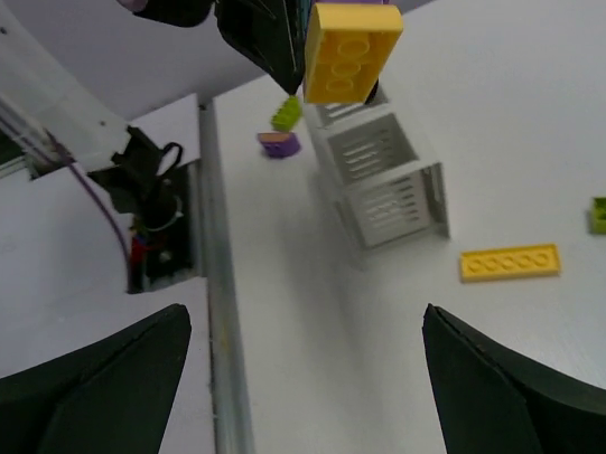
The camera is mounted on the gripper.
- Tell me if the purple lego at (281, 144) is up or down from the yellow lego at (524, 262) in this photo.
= up
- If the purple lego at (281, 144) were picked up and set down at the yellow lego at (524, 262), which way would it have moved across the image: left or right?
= right
